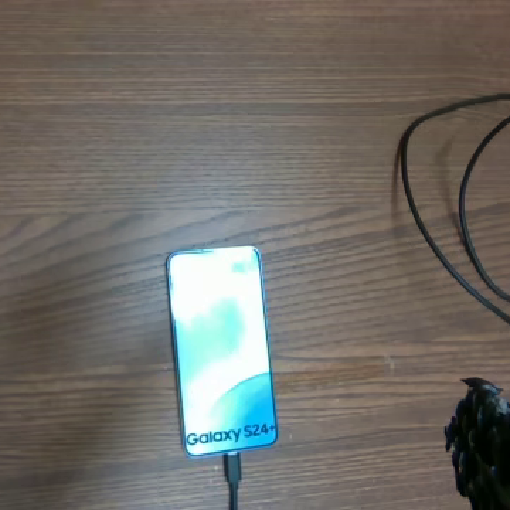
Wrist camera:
Tell me the actual length of the phone.
approx. 15.8 centimeters
How wide is the phone from the gripper's point of view?
approx. 7.6 centimeters
